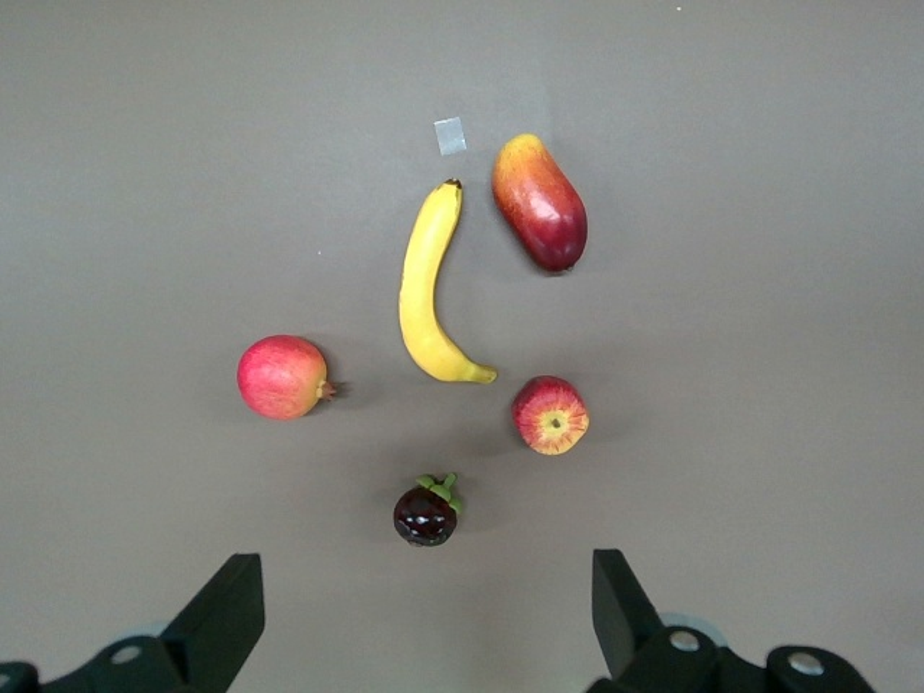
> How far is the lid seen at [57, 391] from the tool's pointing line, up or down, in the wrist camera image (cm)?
I don't see the lid anywhere in the frame.
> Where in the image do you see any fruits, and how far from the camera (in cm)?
[425, 516], 52.5 cm
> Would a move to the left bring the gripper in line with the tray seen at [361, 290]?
No tray in view, so I can't say.
